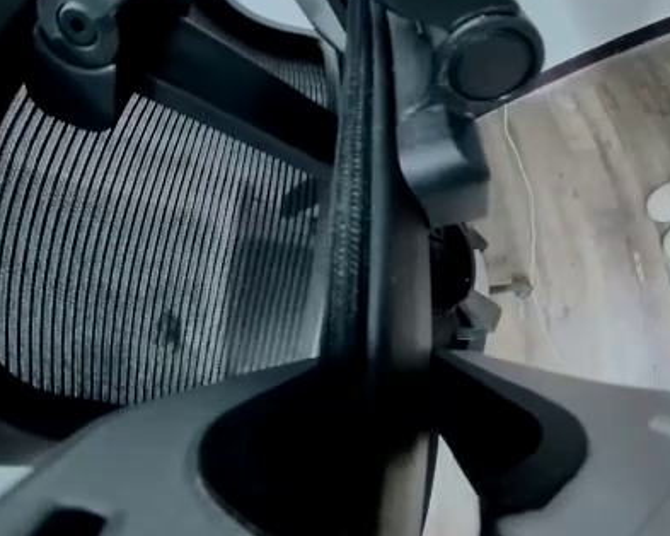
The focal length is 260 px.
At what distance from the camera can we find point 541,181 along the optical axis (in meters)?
0.777

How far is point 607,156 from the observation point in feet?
1.825

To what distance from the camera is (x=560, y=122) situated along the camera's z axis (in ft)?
2.273

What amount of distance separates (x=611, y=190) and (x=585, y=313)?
451mm

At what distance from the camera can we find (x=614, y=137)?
1.717 feet

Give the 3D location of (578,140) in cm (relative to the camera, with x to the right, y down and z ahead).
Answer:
(92.4, -47.0, 64.1)

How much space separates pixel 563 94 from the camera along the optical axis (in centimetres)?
66.6

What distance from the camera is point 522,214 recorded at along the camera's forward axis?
84.6cm

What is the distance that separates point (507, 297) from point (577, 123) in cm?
77.5

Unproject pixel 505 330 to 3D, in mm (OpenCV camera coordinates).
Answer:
(659, 266, 879)

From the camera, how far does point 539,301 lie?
2.551ft

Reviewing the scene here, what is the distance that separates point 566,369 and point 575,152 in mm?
824

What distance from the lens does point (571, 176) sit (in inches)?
26.62

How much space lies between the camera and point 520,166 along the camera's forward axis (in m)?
0.850

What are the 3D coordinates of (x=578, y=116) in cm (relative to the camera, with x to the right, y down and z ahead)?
(94.5, -57.8, 62.5)
